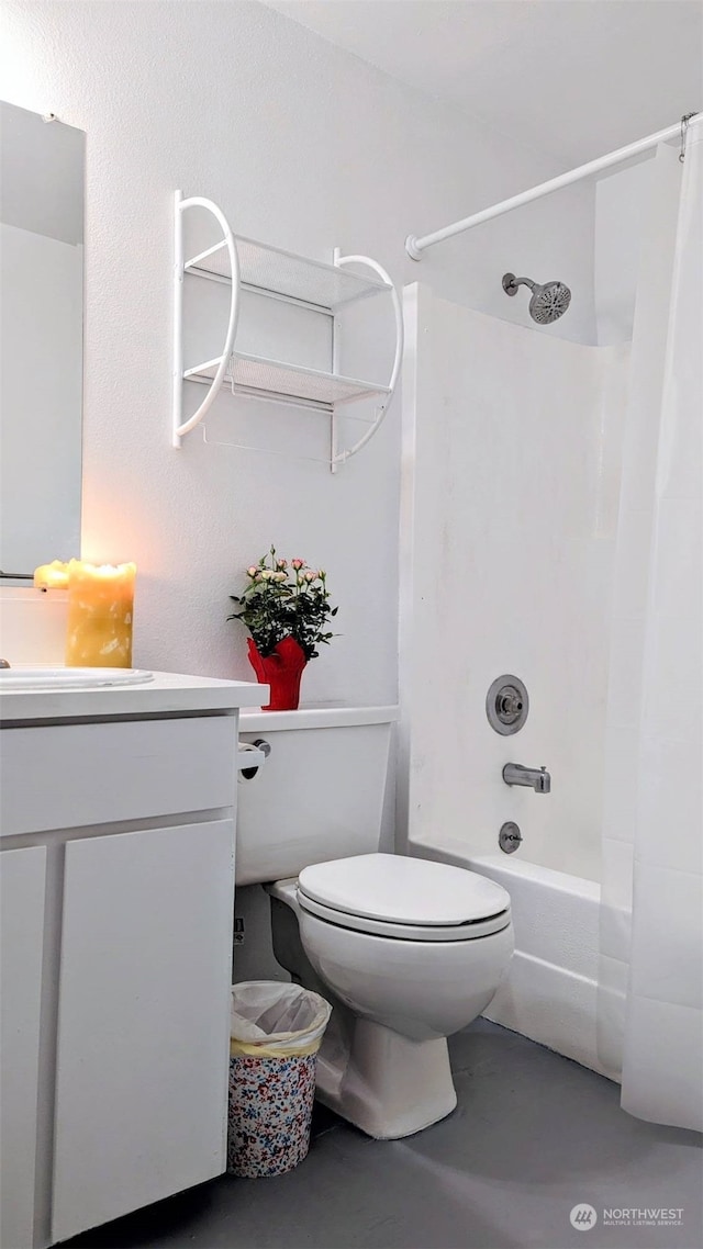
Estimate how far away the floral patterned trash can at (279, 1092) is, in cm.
152.6
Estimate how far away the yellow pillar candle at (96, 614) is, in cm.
171.5
